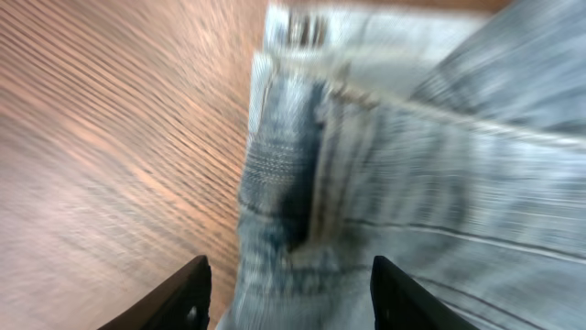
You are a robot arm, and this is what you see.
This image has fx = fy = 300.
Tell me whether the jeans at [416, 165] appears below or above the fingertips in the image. above
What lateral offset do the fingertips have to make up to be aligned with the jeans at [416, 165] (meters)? right by 0.048 meters
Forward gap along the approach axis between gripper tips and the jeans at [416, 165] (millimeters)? 32 millimeters
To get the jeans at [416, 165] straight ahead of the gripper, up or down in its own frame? up
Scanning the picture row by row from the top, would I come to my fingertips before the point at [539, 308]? yes
